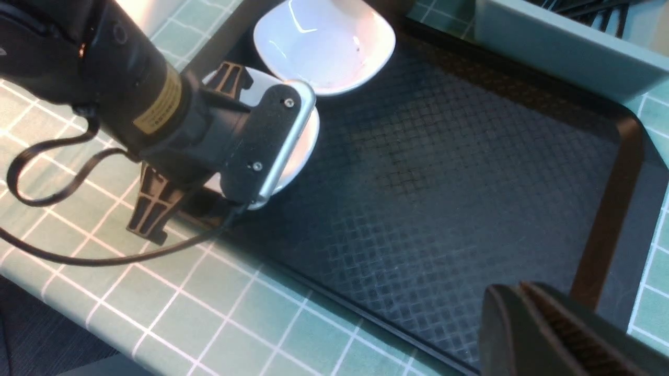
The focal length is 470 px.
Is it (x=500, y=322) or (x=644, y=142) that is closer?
(x=500, y=322)

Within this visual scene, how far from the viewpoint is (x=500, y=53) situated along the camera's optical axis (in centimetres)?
49.1

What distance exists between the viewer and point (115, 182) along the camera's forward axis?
43.6cm

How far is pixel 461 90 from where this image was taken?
18.99 inches

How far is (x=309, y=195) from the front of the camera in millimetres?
430

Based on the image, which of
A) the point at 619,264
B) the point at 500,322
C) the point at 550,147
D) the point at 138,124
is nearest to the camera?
the point at 500,322

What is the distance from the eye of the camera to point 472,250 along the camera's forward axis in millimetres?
410

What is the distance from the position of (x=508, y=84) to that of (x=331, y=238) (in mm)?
245

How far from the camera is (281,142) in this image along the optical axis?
11.87 inches

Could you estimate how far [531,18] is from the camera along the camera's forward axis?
412 mm

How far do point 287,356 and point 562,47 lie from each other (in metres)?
0.360

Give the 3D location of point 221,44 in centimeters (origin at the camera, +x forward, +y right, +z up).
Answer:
(46.5, -12.0, 14.9)

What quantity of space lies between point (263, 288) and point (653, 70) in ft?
1.239

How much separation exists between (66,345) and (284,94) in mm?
1081

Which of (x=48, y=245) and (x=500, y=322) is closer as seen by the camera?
(x=500, y=322)

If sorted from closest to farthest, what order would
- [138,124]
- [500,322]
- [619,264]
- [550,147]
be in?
[500,322], [138,124], [619,264], [550,147]

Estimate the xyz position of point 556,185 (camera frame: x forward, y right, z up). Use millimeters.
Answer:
(438, 196, 10)

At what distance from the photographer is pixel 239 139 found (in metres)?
0.308

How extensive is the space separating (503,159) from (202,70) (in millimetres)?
297

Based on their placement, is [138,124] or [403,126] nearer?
[138,124]

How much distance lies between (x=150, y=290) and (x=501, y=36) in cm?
39.7

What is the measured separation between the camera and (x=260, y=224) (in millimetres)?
418

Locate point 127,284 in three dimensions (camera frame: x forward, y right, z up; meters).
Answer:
(0.397, -0.180, -0.073)
